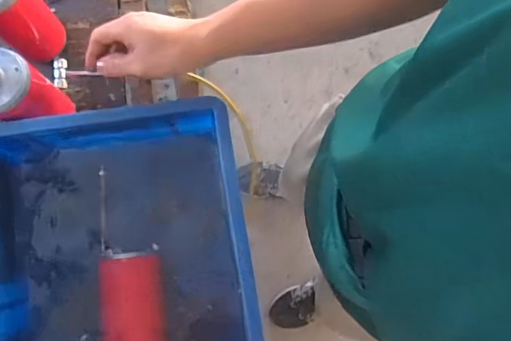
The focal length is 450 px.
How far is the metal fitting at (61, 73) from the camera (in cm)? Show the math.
Edge pixels: (60, 57), (60, 89)
Physical size: about 4.6 cm
Size in pixels = 89 - 57 = 32 px
Depth = focal length * physical size / size in pixels = 450 * 4.6 / 32 = 64.7 cm
